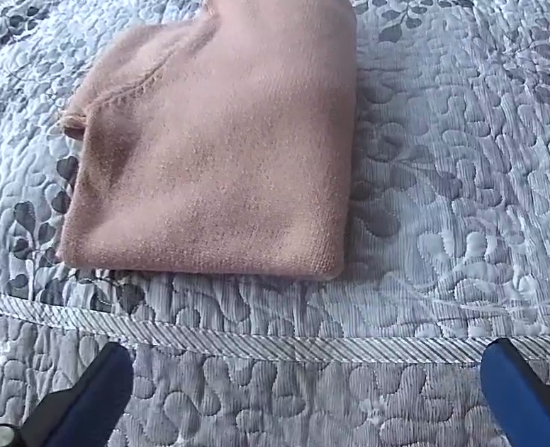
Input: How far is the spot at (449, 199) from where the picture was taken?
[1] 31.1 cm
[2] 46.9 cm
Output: 1
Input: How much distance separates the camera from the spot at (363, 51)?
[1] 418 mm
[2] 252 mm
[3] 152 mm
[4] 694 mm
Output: 1
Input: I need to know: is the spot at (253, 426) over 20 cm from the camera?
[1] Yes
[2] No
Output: 1
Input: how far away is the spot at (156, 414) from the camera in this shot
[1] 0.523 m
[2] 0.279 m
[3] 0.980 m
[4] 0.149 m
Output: 2
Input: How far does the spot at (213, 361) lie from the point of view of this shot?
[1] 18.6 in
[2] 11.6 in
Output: 2
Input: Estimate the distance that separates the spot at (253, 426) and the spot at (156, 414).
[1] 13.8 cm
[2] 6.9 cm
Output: 2
